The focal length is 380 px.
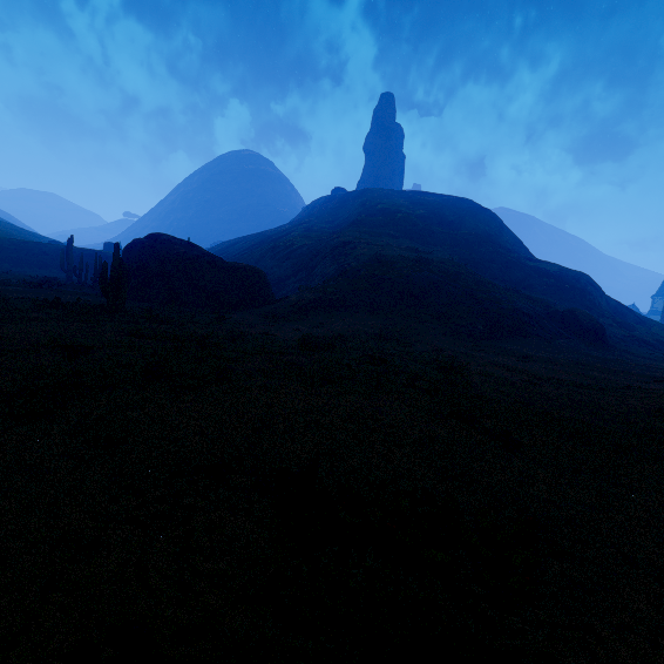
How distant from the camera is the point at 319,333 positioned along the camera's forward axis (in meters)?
18.5

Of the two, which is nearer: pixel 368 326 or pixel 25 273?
pixel 368 326

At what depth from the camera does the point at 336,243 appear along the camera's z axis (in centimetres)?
4493

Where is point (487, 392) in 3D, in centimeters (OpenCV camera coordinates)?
(409, 160, 1003)

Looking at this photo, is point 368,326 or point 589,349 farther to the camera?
point 589,349

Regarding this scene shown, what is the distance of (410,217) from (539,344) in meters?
37.7

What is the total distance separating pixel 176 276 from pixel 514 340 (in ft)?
78.7

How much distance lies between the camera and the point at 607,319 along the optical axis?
1873 inches

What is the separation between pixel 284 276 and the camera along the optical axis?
154 feet

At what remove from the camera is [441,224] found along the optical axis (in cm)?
6371

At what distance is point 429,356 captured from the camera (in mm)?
14784

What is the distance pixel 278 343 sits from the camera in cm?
1343

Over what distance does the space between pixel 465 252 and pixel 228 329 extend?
46.1m

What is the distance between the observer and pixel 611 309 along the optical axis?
194ft

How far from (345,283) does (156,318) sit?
17.3m

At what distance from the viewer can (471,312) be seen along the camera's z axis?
29040 millimetres

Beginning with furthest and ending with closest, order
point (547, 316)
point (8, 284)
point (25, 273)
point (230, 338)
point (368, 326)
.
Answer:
point (25, 273) → point (547, 316) → point (8, 284) → point (368, 326) → point (230, 338)

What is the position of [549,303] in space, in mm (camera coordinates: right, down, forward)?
(23048, -3027, 40857)

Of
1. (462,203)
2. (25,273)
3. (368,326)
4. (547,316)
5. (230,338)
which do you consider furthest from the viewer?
(462,203)

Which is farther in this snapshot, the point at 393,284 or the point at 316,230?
the point at 316,230

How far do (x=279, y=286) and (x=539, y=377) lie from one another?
35493mm

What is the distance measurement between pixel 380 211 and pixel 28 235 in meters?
68.0

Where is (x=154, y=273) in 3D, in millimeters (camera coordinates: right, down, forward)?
(-11804, -3852, 24592)
